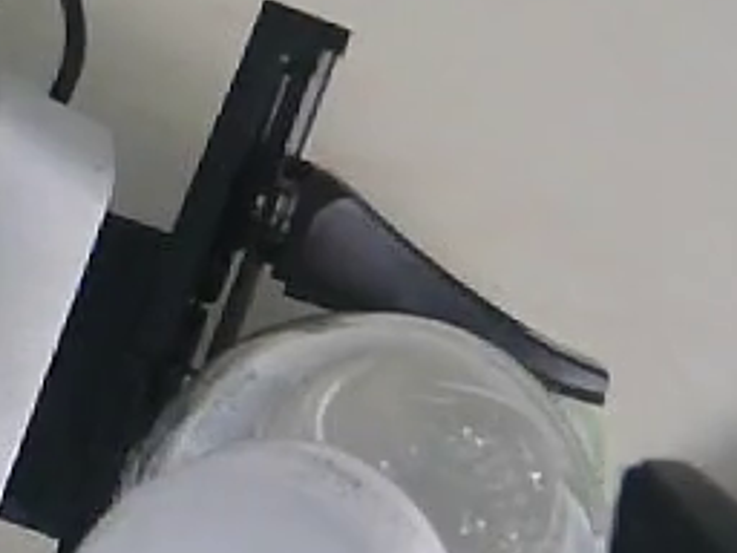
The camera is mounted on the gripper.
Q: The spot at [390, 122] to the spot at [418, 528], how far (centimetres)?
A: approximately 23.9 centimetres
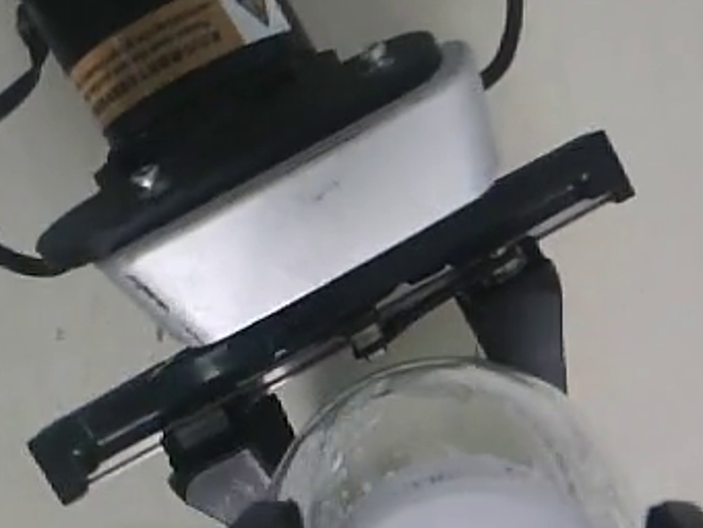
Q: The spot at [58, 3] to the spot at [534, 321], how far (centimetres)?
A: approximately 13.2 centimetres
